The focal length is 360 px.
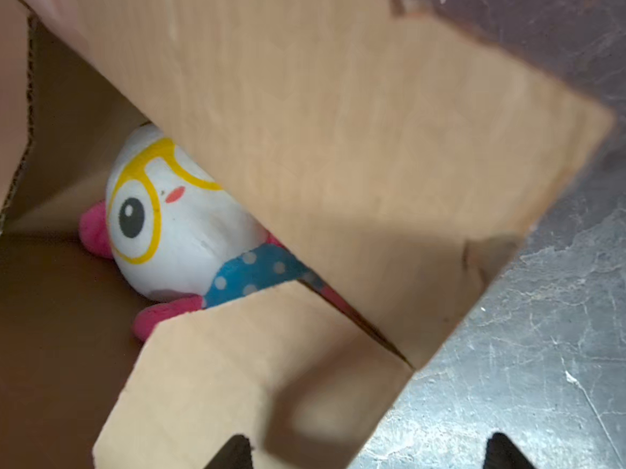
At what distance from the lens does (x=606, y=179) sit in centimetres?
19.3

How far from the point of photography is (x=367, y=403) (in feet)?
0.298

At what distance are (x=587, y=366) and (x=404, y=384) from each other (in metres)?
0.181

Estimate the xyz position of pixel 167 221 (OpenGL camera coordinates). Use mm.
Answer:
(-82, 7, -224)

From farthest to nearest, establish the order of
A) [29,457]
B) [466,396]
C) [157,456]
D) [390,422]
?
[390,422] > [466,396] > [29,457] > [157,456]

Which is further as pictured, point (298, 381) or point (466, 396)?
point (466, 396)

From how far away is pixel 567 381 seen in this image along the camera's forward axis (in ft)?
0.650

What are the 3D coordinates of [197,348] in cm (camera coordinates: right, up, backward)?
(-3.3, -3.1, -11.0)

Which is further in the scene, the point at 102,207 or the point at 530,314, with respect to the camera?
the point at 102,207

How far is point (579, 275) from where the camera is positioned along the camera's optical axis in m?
0.198

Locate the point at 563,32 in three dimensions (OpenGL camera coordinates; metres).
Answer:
(0.155, 0.117, -0.208)

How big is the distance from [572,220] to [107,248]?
0.293m

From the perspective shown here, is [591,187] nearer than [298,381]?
No

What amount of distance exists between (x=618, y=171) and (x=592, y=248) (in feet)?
0.146

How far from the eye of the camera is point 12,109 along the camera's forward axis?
167 mm

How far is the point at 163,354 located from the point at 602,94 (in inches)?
10.12

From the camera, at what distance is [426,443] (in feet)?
0.777

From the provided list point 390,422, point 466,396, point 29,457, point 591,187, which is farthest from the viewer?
point 390,422

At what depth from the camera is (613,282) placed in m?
0.189

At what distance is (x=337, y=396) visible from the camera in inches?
3.68

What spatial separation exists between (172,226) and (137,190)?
0.101 ft

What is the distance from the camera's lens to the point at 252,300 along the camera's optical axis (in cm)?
10.2

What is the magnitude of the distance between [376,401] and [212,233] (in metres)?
0.153
